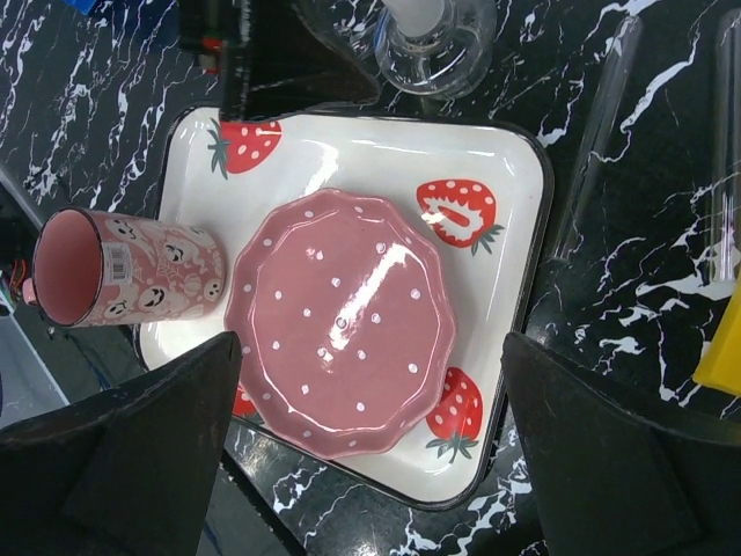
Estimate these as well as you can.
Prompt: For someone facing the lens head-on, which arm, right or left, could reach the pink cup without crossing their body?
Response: right

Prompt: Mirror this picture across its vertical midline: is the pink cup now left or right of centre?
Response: right

